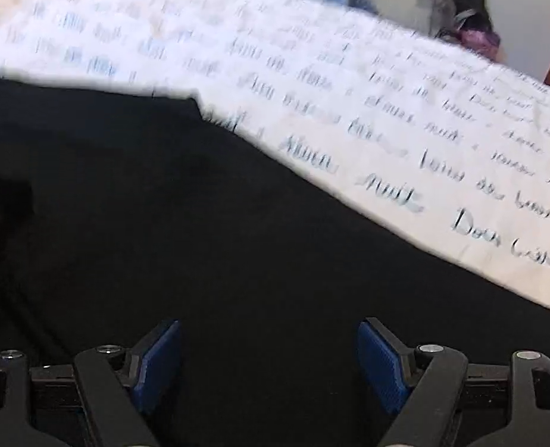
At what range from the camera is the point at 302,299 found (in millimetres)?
198

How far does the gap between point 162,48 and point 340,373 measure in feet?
1.196

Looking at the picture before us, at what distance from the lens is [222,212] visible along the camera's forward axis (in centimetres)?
23.4

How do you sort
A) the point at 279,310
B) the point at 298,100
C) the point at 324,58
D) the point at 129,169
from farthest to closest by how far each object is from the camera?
the point at 324,58 → the point at 298,100 → the point at 129,169 → the point at 279,310

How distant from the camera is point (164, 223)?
0.721 ft

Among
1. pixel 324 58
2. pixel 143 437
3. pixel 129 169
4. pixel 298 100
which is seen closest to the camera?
pixel 143 437

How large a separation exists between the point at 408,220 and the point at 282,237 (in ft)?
0.285

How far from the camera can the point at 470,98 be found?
0.470 m

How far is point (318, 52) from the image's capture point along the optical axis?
0.474 meters

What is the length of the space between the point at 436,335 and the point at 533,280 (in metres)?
0.108

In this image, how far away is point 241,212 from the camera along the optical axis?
0.772 ft

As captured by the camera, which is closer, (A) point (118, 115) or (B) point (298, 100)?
(A) point (118, 115)

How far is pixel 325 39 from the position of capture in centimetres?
51.7

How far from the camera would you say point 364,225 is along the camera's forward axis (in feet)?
0.812

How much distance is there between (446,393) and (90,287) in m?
0.157

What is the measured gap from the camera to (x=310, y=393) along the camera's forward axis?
0.510ft

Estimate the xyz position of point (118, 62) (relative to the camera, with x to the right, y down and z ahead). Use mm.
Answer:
(-143, -147, 368)

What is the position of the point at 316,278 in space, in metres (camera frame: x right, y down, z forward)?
(0.020, 0.026, 0.210)

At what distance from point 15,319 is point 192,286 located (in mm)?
82

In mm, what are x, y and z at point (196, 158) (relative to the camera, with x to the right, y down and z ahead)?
(-48, -40, 266)

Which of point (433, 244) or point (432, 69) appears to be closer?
point (433, 244)

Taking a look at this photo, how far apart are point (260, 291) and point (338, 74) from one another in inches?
12.04
